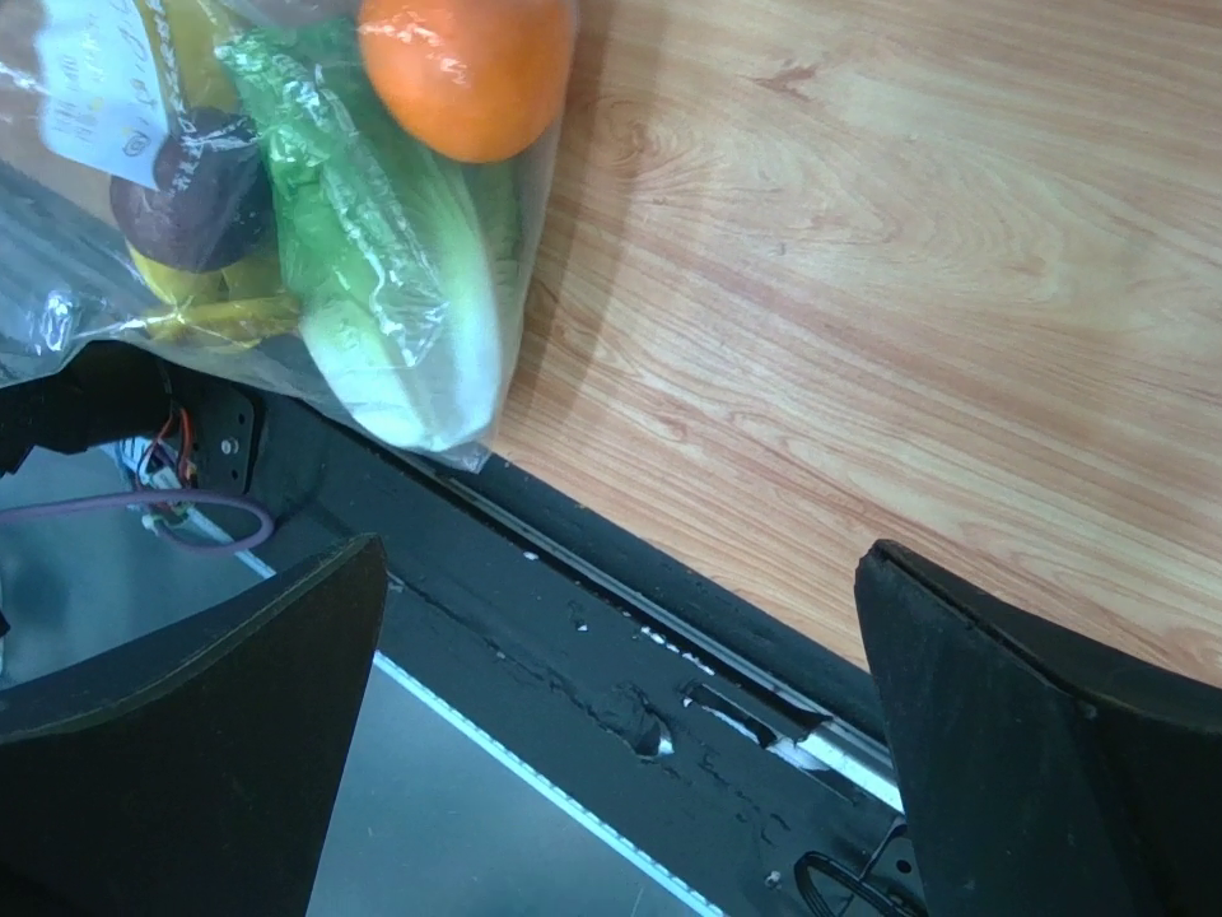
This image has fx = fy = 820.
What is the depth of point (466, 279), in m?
0.33
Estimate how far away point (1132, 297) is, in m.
0.27
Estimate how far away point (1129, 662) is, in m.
0.09
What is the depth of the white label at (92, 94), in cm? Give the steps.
Physical span ≈ 4.6 cm
Edge pixels: (46, 94), (162, 94)
Apparent span = 162 − 46 = 116 px
Distance = focal length × physical span / apparent span = 820 × 4.6 / 116 = 32.5 cm
